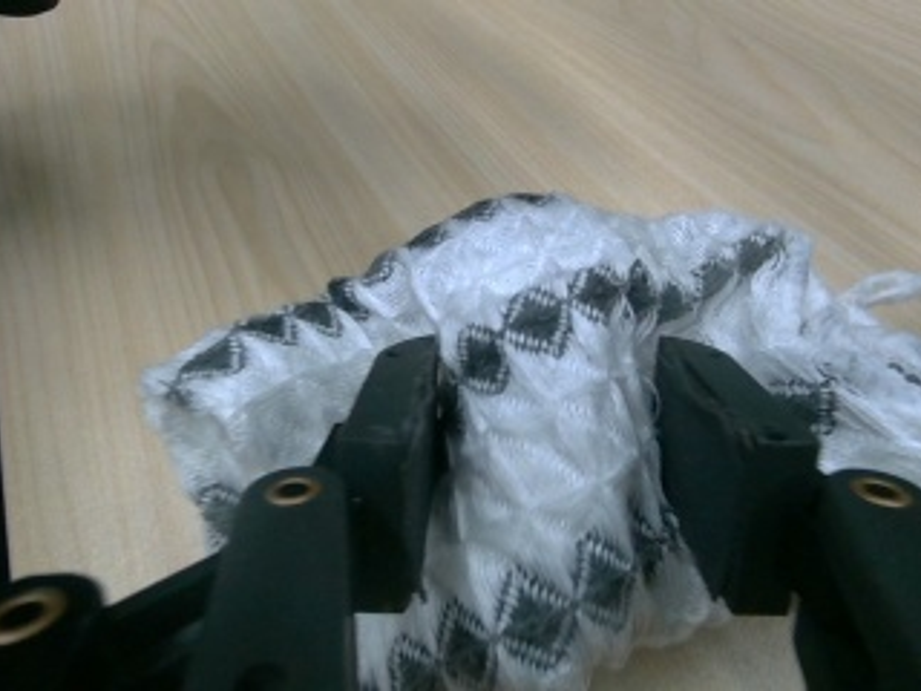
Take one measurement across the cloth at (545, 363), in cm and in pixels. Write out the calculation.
True size ≈ 7.0 cm
Opposite edges: (473, 205), (671, 640)
Size in pixels = √((671 − 473)² + (640 − 205)²) = 478 px
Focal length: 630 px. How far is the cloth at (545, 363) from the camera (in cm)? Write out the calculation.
Depth = focal length × true size ÷ size in pixels = 630 × 7.0 ÷ 478 = 9.2 cm
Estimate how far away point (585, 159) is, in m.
0.19
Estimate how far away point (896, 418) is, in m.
0.08
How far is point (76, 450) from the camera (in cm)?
13.4
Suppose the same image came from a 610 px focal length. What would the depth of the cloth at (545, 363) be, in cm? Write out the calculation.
Depth = focal length × true size ÷ size in pixels = 610 × 7.0 ÷ 478 = 8.9 cm
